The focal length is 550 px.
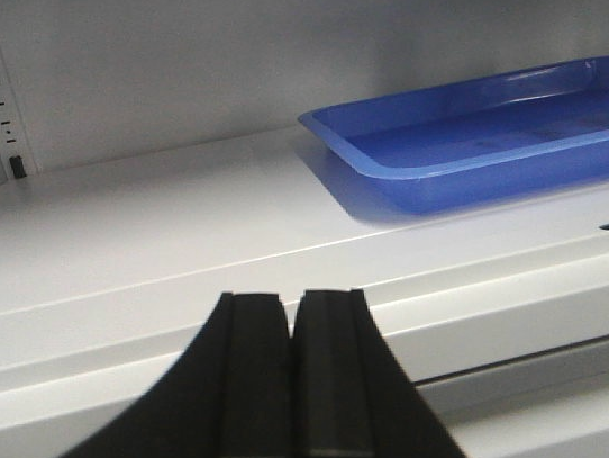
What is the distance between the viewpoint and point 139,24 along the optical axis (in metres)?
0.563

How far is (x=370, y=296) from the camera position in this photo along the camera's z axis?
0.806 ft

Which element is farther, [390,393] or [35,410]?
[35,410]

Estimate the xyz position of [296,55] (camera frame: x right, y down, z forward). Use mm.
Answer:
(-9, -194, 609)

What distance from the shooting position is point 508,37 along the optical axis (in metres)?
0.654

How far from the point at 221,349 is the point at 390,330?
142 mm

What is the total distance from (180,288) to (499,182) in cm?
17.9

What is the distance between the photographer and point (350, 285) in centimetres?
25.4

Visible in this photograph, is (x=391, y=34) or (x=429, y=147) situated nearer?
(x=429, y=147)

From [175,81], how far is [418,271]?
424 mm

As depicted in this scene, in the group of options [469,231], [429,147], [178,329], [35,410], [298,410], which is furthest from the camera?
[429,147]

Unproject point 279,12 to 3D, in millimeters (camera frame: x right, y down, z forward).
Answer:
(-27, -235, 589)

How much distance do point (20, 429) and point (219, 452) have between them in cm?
17.1

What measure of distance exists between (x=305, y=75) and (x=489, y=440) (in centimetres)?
45.9

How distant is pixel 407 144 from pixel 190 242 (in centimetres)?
21.3

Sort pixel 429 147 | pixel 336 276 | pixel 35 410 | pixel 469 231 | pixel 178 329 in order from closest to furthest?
pixel 35 410 < pixel 178 329 < pixel 336 276 < pixel 469 231 < pixel 429 147

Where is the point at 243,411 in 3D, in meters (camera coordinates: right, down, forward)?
(-0.009, 0.026, 0.082)

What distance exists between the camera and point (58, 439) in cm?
21.2

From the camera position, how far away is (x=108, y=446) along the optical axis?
2.75 inches

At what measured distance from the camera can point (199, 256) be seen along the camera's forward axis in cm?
31.4

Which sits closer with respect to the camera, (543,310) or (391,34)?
(543,310)

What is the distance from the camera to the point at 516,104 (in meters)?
0.543

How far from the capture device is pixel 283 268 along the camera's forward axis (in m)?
0.282
